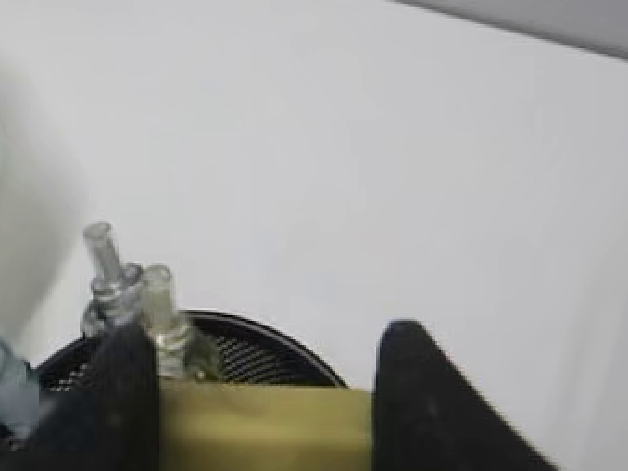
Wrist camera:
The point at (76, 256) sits 31 centimetres from the camera.
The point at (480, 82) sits 34 centimetres from the camera.
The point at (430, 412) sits 10 centimetres from the camera.
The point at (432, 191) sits 32 centimetres from the camera.
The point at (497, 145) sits 33 centimetres from the camera.
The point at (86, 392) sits 10 centimetres from the camera.
